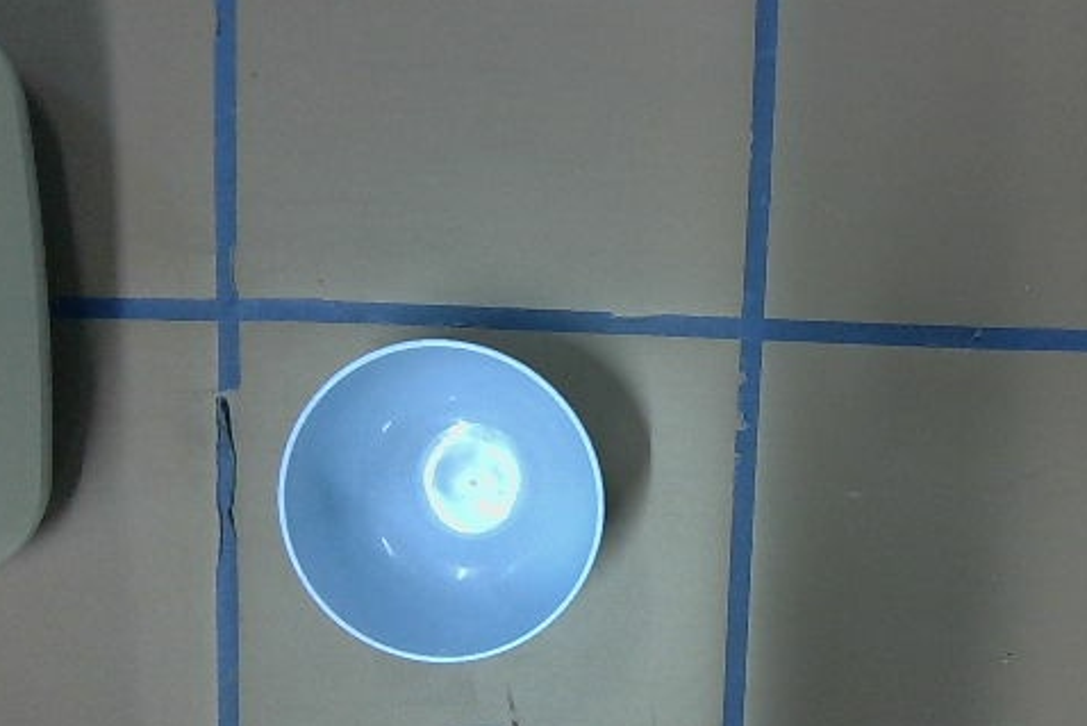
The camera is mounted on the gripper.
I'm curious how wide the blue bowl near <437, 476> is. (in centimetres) 13.7
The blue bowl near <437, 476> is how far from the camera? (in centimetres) 48.8
